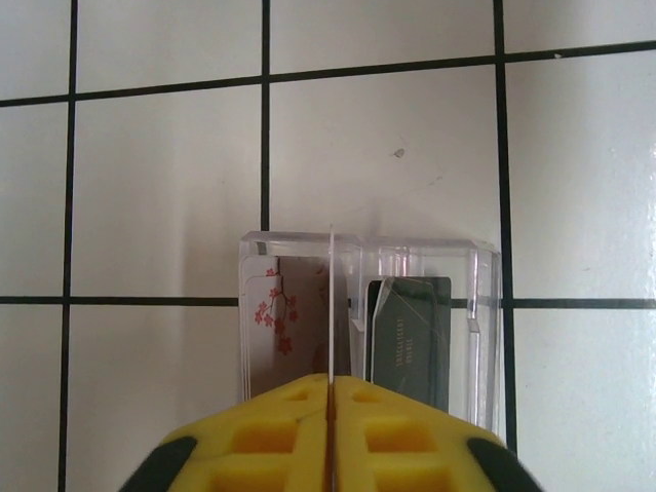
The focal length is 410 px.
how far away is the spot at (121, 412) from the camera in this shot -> 0.185 m.
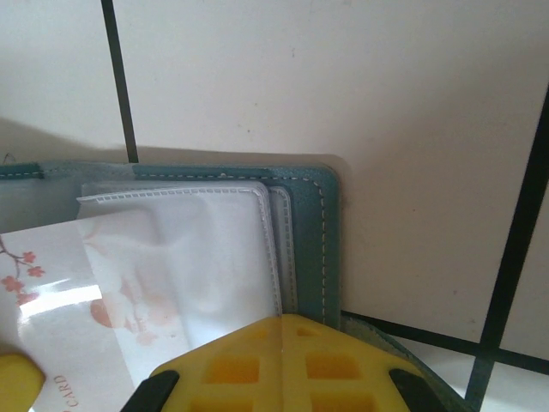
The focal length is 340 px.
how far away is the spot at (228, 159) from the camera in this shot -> 0.088 m.
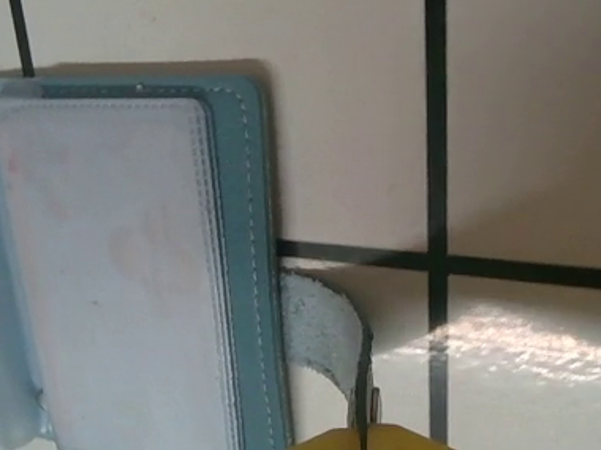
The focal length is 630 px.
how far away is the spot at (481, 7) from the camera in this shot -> 0.101 m.
